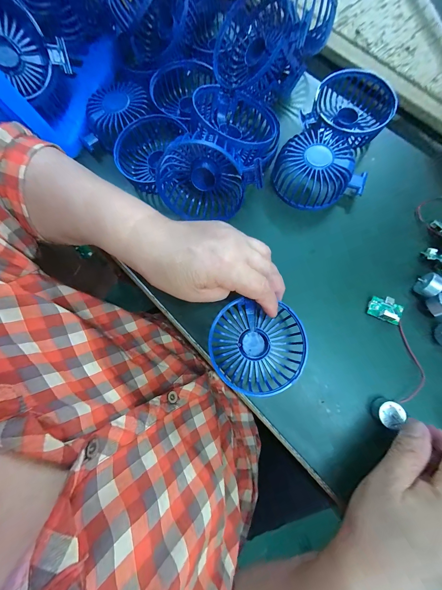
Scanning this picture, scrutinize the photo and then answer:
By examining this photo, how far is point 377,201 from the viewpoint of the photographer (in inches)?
10.78

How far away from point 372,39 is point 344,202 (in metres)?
0.221

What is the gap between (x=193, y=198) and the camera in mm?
269

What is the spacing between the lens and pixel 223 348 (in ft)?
0.772

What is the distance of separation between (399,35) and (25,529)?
593 millimetres

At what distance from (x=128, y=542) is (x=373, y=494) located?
0.591 ft

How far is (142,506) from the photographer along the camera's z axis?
16.6 cm

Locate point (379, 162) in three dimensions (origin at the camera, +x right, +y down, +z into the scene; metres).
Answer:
(0.199, -0.166, 0.281)

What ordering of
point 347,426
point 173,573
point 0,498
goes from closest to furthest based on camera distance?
point 0,498 < point 173,573 < point 347,426

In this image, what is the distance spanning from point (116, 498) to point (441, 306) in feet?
1.081

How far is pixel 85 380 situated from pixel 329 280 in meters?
0.274

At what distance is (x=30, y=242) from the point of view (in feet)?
0.796

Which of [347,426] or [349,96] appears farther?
[349,96]

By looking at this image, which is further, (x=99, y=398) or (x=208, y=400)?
(x=208, y=400)

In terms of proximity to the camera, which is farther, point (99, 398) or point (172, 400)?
point (172, 400)

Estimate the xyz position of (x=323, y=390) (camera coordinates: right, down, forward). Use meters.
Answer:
(0.104, 0.097, 0.228)

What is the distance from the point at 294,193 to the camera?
261 mm

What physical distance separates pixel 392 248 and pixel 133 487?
0.344m

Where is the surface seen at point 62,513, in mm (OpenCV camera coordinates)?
(-87, 119, 122)

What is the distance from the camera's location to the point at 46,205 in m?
0.213

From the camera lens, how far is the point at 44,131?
257 mm

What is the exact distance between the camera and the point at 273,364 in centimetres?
22.9

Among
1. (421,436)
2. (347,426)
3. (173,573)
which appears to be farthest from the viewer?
(347,426)
